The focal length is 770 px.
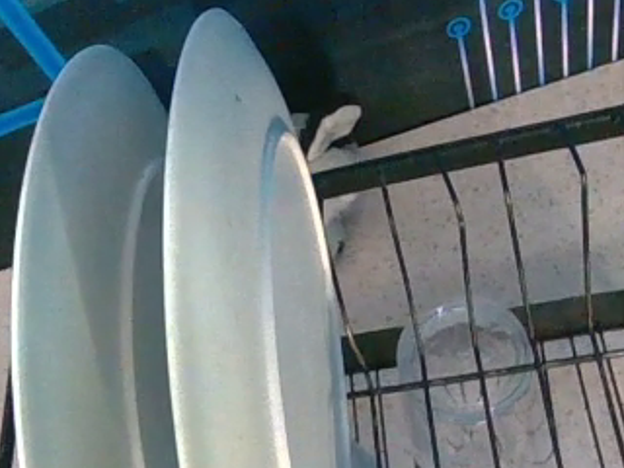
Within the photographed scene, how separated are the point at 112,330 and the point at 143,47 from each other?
0.390 metres

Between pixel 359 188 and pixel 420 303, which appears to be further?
pixel 420 303

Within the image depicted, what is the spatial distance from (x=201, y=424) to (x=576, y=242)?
0.455m

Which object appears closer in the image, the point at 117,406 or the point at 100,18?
the point at 117,406

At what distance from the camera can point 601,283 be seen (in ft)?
1.707

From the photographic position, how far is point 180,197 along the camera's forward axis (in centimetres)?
14.2

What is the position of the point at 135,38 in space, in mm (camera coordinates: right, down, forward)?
(-118, -130, 512)

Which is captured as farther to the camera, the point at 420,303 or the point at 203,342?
the point at 420,303

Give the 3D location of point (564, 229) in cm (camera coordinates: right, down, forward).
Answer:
(17.6, -0.3, 54.7)

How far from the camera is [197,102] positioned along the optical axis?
163mm

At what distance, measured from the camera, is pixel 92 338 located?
159mm

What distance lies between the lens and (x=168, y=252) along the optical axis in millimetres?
136

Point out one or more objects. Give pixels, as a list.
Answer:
- clear plastic cup (467, 379)

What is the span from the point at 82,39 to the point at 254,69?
338 millimetres

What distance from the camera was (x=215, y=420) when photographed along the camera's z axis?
136 millimetres

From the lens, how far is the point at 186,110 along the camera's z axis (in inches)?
6.19

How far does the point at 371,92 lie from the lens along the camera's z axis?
0.592 metres

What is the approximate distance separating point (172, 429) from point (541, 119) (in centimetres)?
48.6
